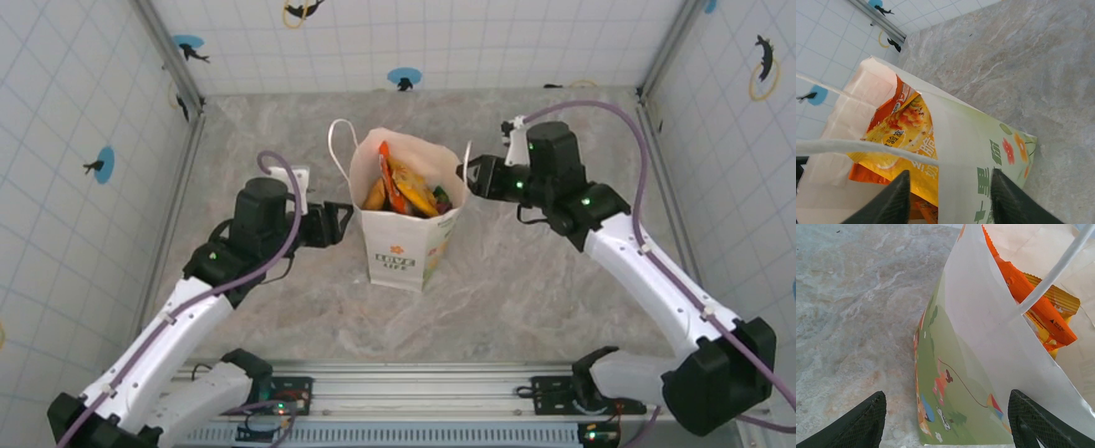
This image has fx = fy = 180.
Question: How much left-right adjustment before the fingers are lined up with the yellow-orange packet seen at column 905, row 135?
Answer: 5.0 centimetres to the left

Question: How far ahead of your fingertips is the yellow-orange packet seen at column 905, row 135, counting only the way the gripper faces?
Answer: 10.3 centimetres

